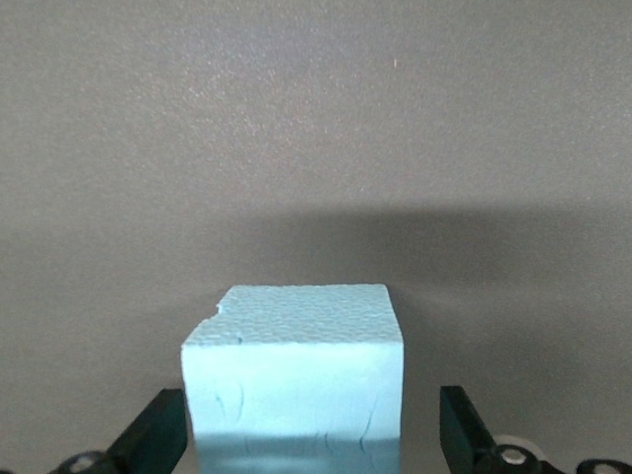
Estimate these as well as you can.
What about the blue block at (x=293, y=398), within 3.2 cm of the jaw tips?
no
